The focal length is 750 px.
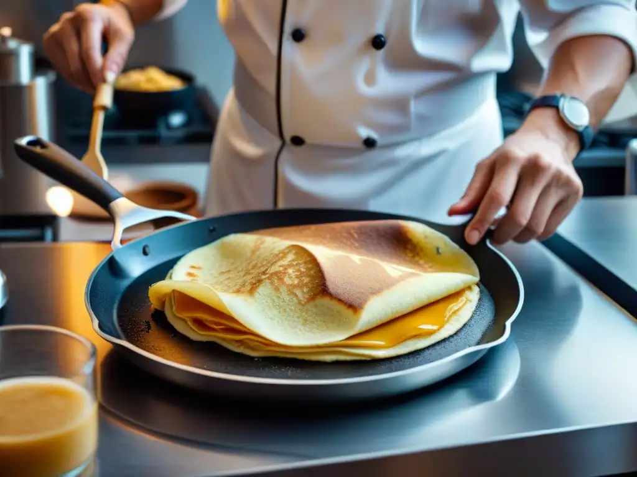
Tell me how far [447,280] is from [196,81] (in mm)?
2198

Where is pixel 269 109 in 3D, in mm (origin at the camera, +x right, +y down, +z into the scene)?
(-96, -255, 1476)

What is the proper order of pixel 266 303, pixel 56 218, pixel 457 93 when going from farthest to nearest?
pixel 56 218 > pixel 457 93 > pixel 266 303

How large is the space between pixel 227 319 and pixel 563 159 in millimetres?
562

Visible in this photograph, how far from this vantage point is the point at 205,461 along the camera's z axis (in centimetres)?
65

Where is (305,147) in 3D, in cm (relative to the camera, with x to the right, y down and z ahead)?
(-3, -18, 148)

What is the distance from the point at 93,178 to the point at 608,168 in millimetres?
1934

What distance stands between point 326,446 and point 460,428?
130 millimetres

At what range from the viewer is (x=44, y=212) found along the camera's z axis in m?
2.31

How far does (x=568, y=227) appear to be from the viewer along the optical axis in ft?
4.22

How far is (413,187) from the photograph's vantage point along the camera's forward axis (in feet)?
4.87

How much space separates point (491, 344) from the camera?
0.75 meters

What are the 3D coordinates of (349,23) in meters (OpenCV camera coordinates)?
(0.06, -0.39, 1.35)

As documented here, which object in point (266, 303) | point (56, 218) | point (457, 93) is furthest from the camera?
point (56, 218)

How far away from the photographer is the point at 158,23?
9.24 feet

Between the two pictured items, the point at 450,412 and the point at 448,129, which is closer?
the point at 450,412

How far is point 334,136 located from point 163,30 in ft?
5.43

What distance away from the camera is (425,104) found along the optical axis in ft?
4.61

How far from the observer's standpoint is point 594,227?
4.26ft

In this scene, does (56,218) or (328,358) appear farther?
(56,218)

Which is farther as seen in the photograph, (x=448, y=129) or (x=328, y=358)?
(x=448, y=129)

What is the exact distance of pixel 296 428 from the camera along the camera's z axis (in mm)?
706

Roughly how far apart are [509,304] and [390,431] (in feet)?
0.97
